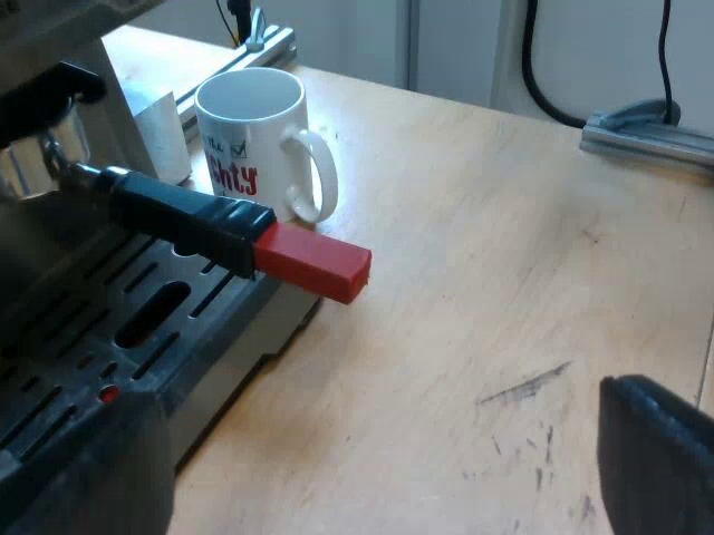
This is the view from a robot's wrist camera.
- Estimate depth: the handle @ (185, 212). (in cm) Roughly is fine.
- 29 cm
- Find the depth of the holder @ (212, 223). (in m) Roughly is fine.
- 0.28 m
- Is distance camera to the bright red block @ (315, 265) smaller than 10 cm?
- nope
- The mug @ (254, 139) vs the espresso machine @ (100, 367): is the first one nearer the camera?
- nope
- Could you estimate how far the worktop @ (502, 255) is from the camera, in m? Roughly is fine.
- 0.51 m
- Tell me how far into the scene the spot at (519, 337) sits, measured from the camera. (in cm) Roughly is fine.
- 45 cm
